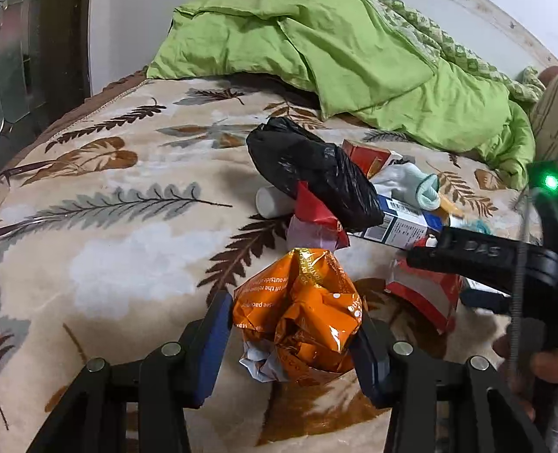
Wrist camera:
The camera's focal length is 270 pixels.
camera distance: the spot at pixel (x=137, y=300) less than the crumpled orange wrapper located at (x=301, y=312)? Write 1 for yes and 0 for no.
0
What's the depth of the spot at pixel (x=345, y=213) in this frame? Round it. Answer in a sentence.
The camera depth at the spot at pixel (x=345, y=213) is 19 cm.
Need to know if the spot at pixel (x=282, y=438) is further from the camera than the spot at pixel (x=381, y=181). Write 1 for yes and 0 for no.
0
